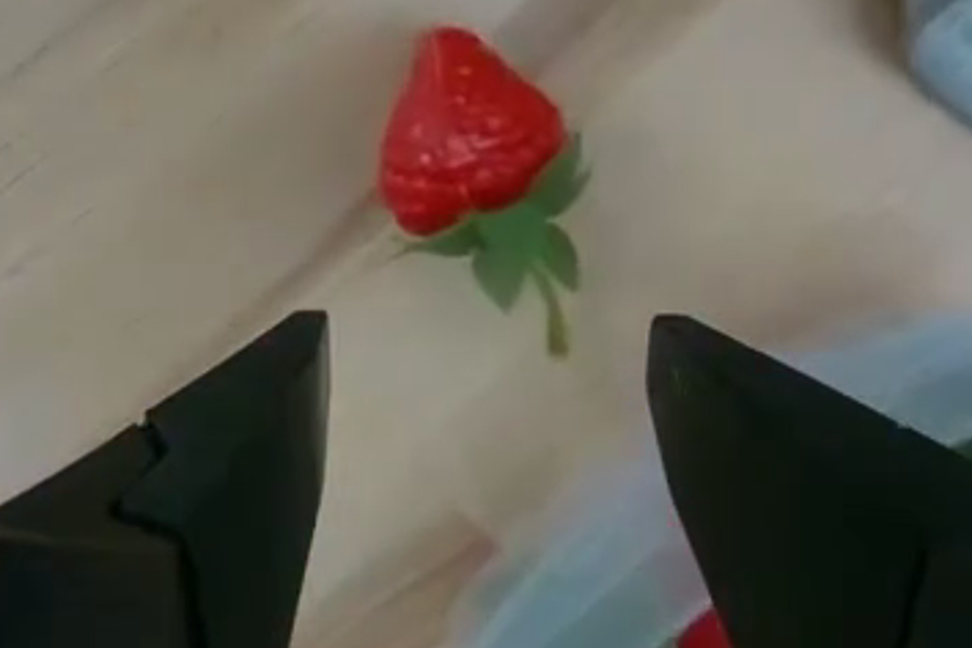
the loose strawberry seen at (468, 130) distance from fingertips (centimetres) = 4.1
